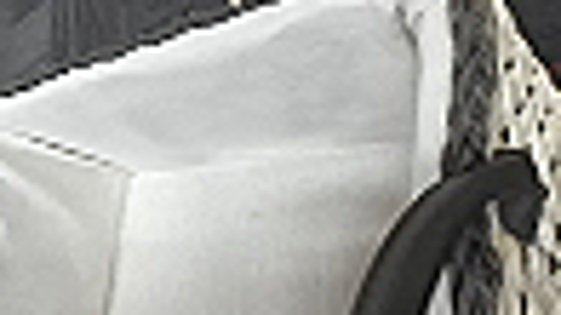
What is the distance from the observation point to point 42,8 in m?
1.435

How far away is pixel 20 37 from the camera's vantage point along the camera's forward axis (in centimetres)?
149.5

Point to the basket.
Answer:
(220, 231)

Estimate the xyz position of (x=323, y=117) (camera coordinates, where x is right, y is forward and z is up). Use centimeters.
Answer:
(2.5, 29.3, 2.3)

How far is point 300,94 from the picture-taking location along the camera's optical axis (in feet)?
0.903

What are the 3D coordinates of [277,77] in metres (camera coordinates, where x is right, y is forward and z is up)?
(-0.002, 0.263, 0.042)

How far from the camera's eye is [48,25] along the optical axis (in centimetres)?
139.3

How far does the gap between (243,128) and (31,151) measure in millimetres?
182

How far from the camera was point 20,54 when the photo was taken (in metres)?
1.476

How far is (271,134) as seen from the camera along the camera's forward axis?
0.326 m

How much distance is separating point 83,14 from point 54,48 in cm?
14.2

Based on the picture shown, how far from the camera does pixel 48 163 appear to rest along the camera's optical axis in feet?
1.293

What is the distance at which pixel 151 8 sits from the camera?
1122 mm
